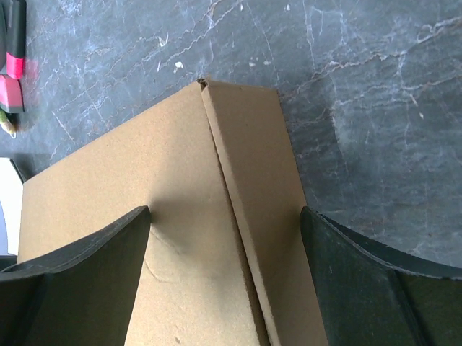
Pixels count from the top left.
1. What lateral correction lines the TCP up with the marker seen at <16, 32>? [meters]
I'd say 0.270 m to the left.
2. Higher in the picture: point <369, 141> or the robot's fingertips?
Point <369, 141> is higher in the picture.
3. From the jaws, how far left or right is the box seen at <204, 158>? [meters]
0.009 m to the left, approximately.
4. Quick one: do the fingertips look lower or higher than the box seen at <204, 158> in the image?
The fingertips are lower in the image.
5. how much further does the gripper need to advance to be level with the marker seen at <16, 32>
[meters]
About 0.293 m.
